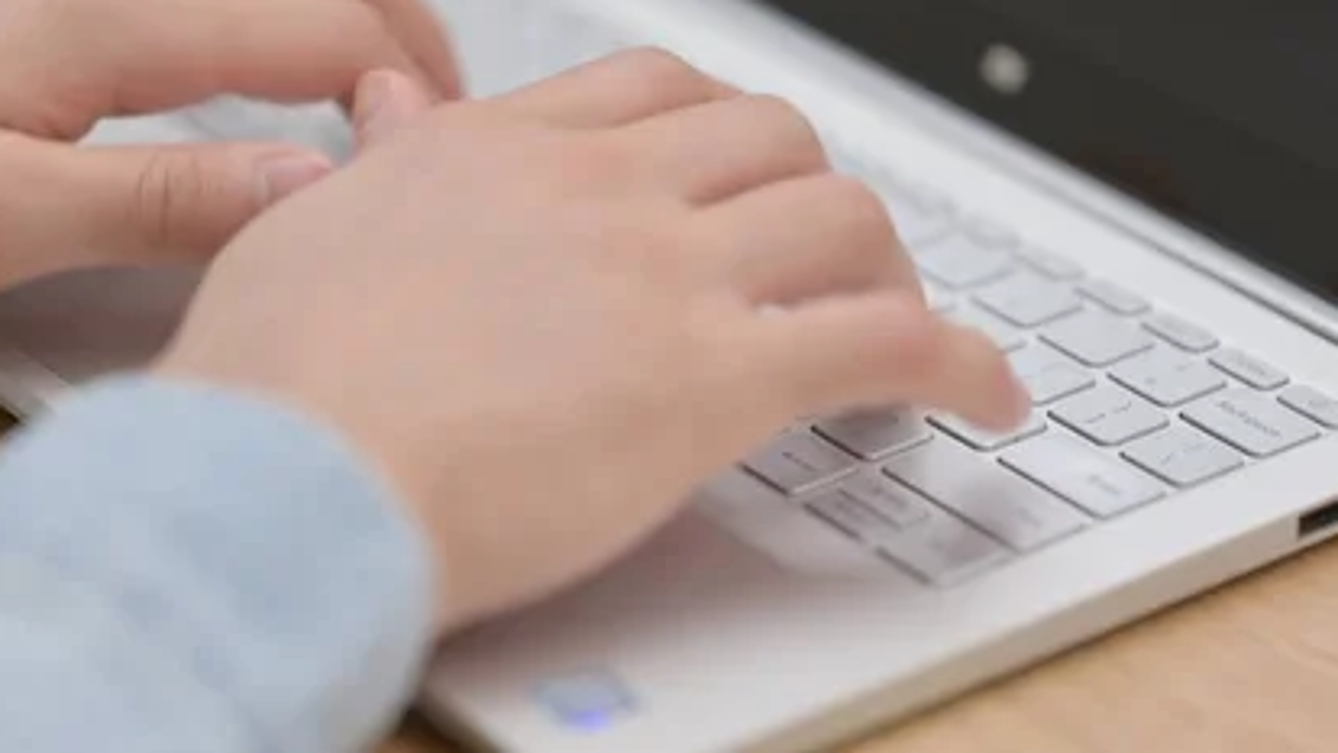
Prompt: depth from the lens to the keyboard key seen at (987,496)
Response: Around 0.849 meters

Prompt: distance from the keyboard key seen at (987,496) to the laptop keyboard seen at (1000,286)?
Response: Around 0.098 meters

